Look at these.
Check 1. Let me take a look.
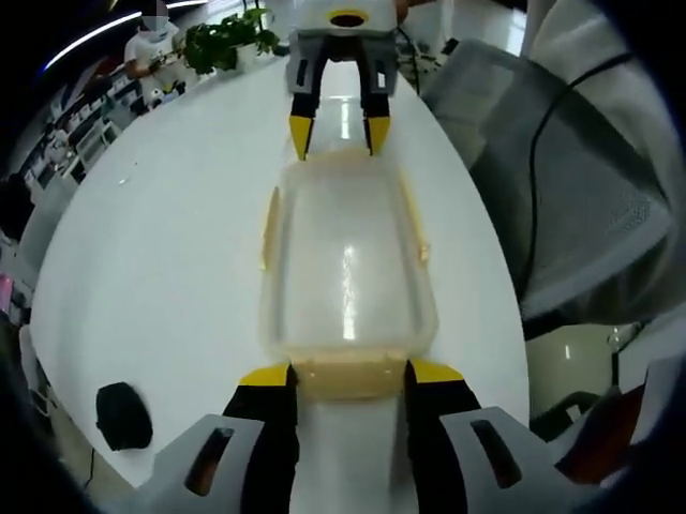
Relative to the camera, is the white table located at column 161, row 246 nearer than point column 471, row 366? no
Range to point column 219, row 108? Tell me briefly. The depth is 36.2 centimeters.
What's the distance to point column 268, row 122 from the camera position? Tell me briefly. 29.5 centimeters or so.
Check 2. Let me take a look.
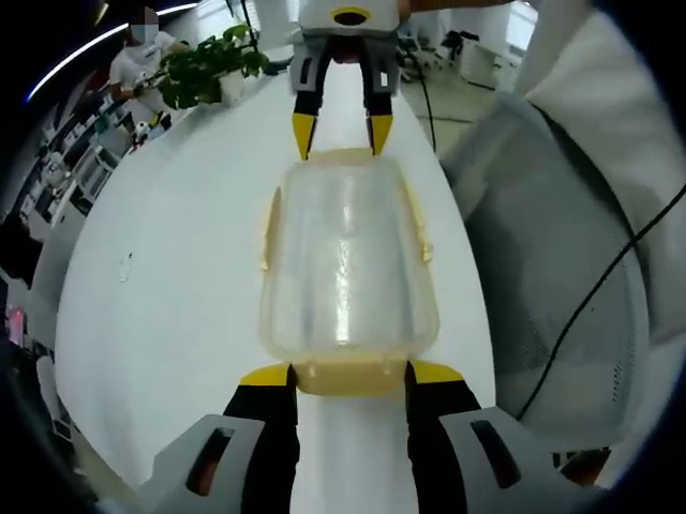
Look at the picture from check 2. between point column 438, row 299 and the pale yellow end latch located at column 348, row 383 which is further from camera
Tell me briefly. Point column 438, row 299 is deeper.
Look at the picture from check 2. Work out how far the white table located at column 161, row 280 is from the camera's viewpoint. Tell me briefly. The camera is 26.4 centimeters from the white table located at column 161, row 280.
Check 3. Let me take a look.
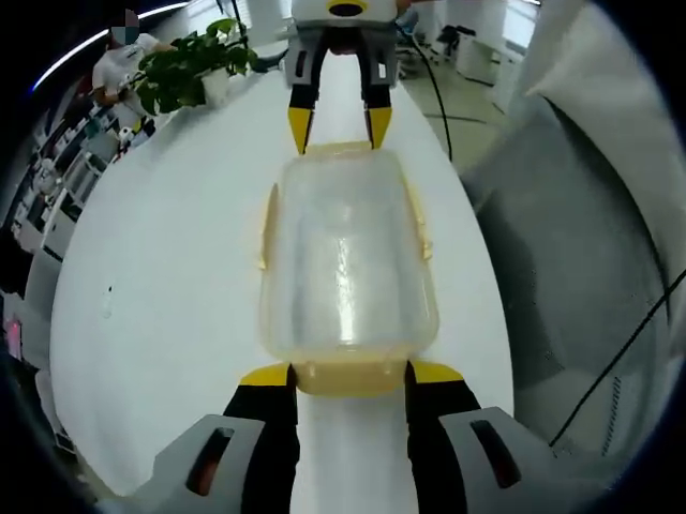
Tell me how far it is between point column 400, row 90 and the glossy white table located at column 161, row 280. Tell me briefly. Just about 59.7 centimeters.
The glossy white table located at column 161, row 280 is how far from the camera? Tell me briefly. Maybe 23.2 centimeters.
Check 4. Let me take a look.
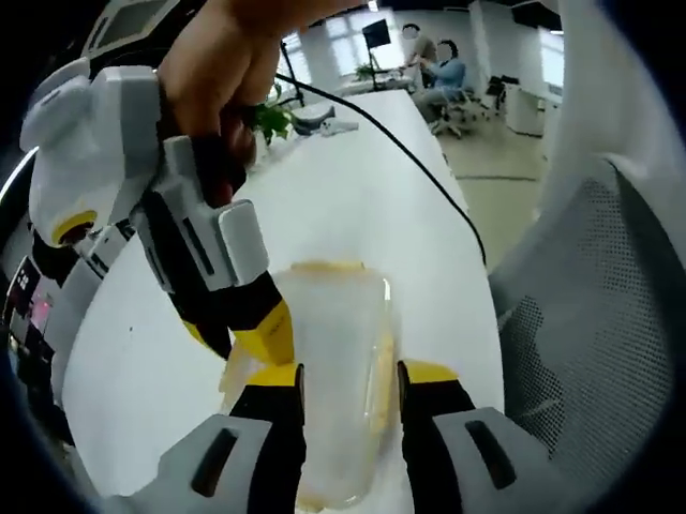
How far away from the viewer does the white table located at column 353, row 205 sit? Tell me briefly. The white table located at column 353, row 205 sits about 36.4 centimeters away.
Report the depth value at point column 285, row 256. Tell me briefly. Somewhere near 31.5 centimeters.
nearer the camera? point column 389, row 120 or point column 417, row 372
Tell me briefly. Should be point column 417, row 372.
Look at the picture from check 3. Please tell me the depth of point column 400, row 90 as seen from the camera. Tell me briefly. About 41.7 centimeters.
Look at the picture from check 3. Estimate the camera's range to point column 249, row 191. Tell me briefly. I'd estimate 28.7 centimeters.
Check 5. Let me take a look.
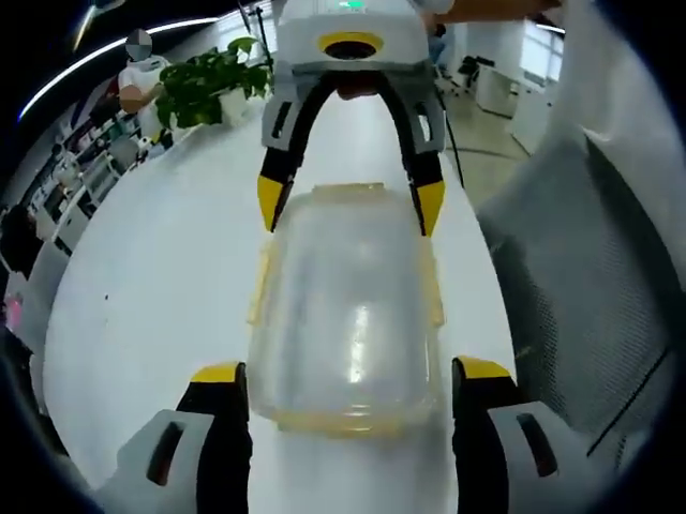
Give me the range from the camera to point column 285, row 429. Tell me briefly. Depth: 14.1 centimeters.
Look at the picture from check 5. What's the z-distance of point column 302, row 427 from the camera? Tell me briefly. It's roughly 12.8 centimeters from the lens.
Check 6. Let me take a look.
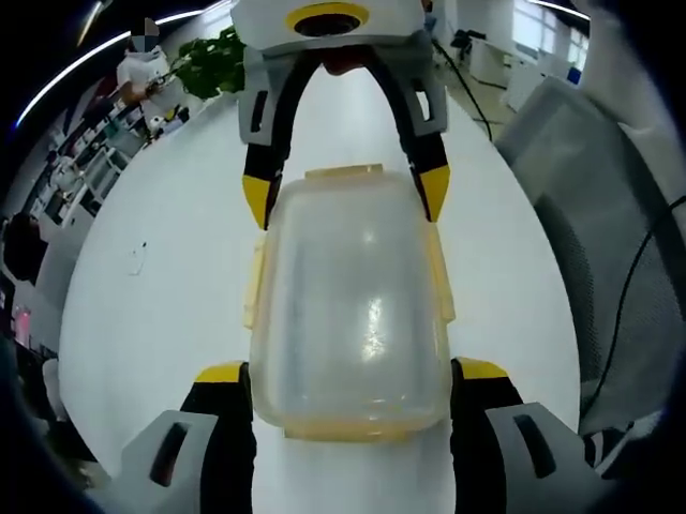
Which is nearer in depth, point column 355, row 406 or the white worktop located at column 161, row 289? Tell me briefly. Point column 355, row 406 is nearer the lens.
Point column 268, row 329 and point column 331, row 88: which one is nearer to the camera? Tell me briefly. Point column 268, row 329 sits closer.
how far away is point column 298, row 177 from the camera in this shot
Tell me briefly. Roughly 27.9 centimeters.
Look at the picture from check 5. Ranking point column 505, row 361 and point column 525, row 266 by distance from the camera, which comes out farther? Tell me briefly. Point column 525, row 266.
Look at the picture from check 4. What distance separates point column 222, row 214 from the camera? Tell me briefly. 7.3 centimeters, roughly.
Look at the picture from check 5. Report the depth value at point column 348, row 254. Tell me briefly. I'd say 19.9 centimeters.
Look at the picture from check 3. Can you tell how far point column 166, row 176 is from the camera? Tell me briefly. About 33.5 centimeters.
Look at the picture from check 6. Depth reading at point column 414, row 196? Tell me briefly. Point column 414, row 196 sits about 18.3 centimeters away.
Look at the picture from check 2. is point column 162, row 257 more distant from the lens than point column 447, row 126 no
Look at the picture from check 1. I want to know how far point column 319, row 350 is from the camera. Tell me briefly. That's 14.1 centimeters.
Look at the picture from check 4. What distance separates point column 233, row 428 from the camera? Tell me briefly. Depth: 4.7 centimeters.
